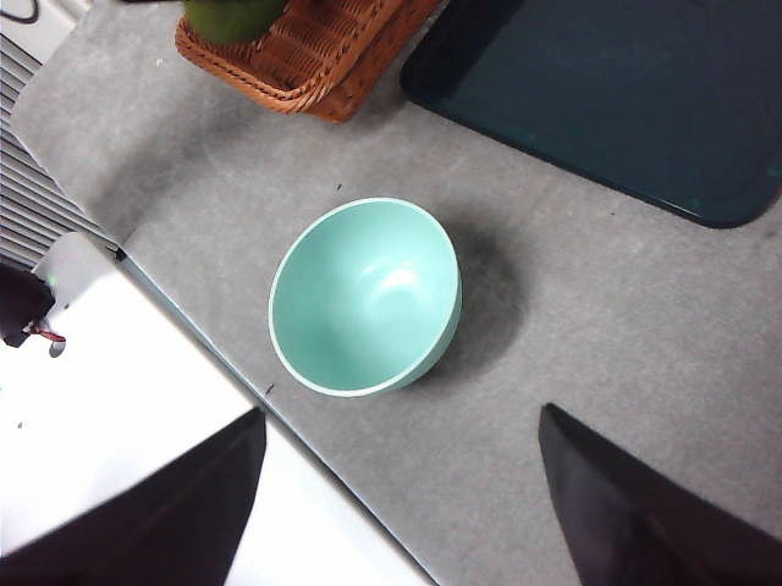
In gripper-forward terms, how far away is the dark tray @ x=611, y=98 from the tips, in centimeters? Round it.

I'd say 27 cm.

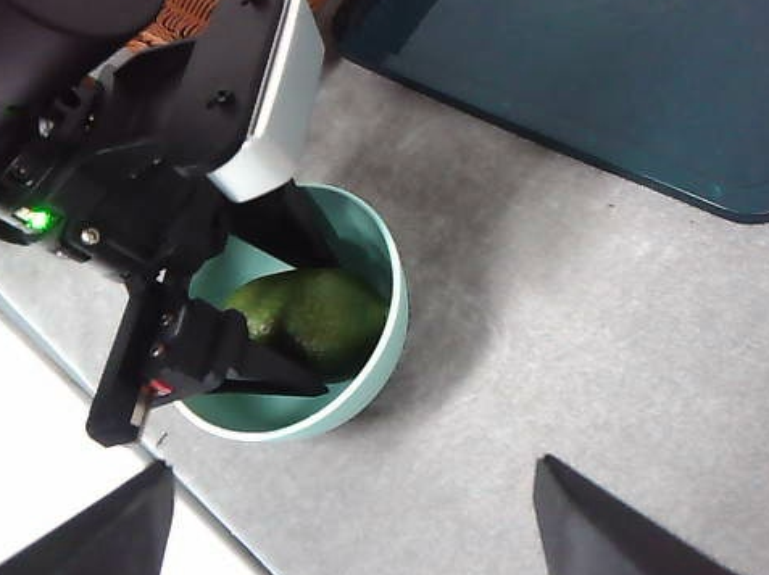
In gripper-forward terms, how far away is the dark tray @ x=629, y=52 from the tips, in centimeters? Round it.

I'd say 27 cm.

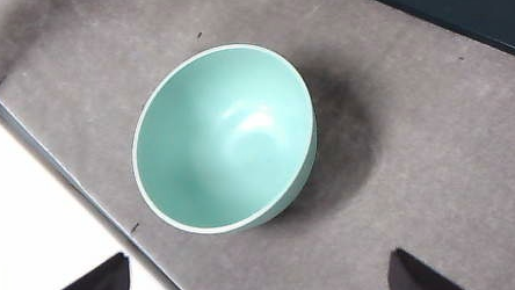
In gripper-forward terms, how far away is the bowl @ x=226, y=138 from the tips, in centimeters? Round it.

I'd say 24 cm.

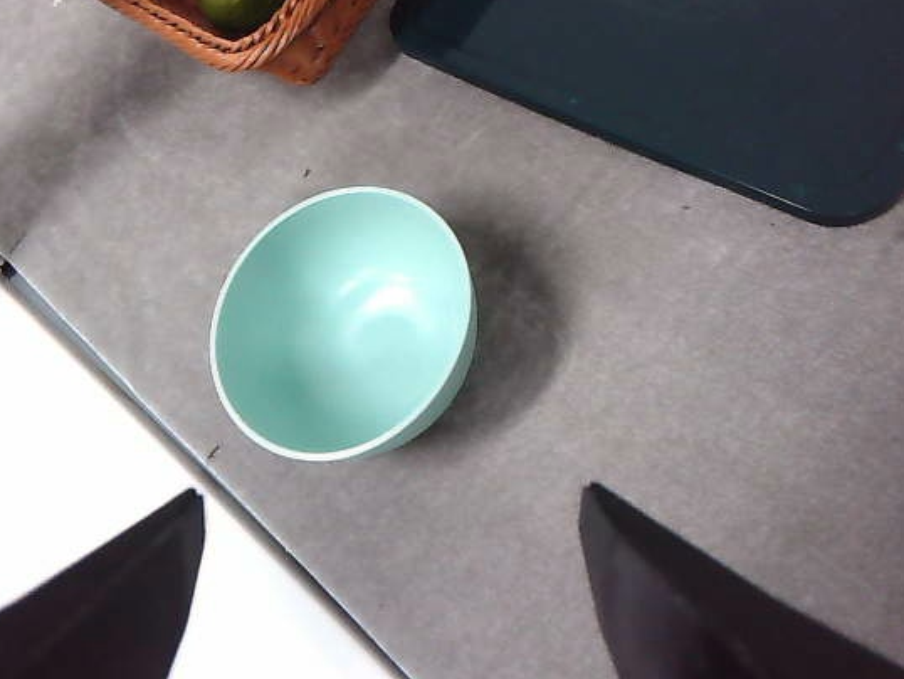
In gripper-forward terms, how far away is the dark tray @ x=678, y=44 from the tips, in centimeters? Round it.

I'd say 27 cm.

